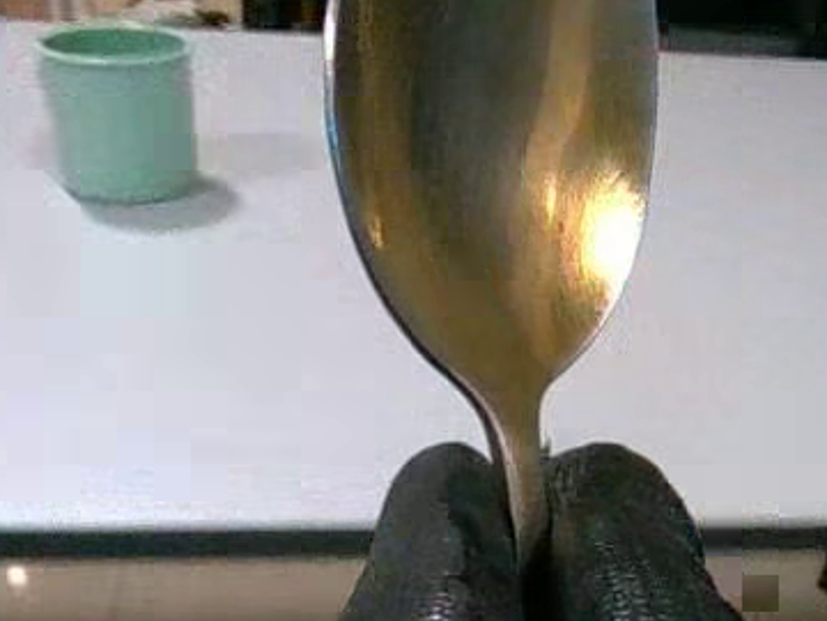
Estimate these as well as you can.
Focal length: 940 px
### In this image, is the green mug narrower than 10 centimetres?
Yes

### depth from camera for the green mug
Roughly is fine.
~47 centimetres

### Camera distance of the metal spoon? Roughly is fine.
~10 centimetres

